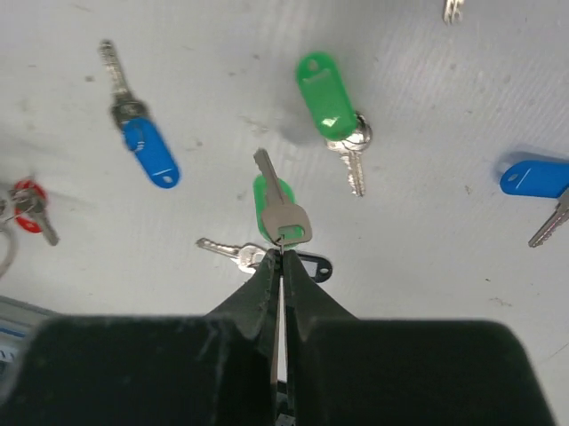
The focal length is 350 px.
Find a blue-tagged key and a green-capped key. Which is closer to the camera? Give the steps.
Blue-tagged key: pixel (143, 138), depth ≈ 21.2 cm
Green-capped key: pixel (318, 79), depth ≈ 18.1 cm
Compare the depths: 18.1 < 21.2
Answer: green-capped key
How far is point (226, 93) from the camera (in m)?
0.197
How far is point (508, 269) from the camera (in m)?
0.231
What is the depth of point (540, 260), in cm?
22.5
